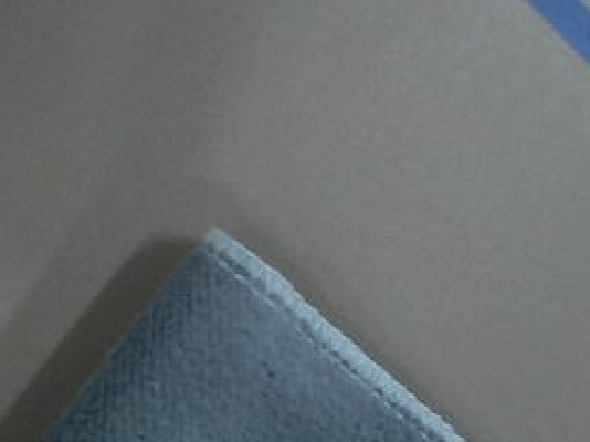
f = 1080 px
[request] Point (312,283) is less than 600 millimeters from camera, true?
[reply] yes
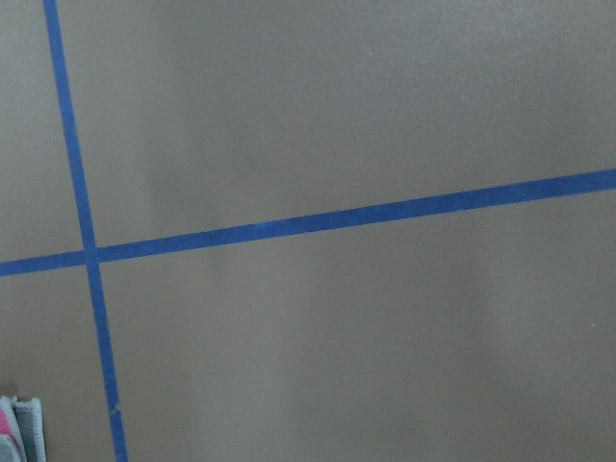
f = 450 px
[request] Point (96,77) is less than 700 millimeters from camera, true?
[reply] yes
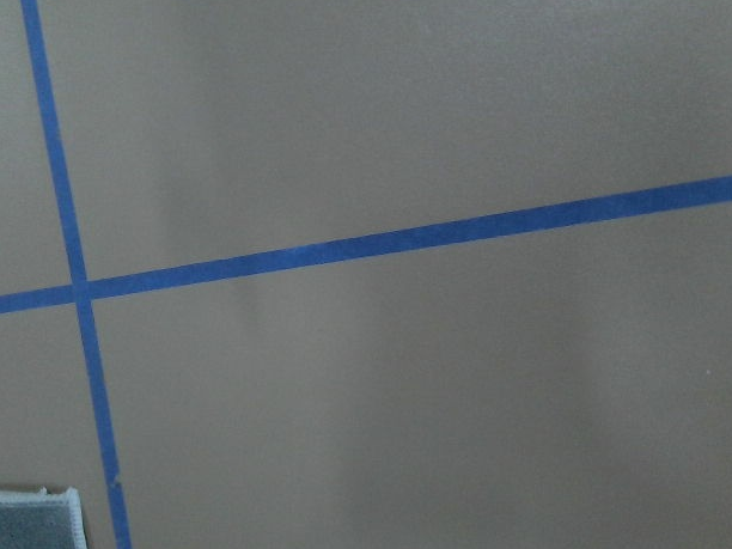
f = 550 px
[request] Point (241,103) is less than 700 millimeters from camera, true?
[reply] yes
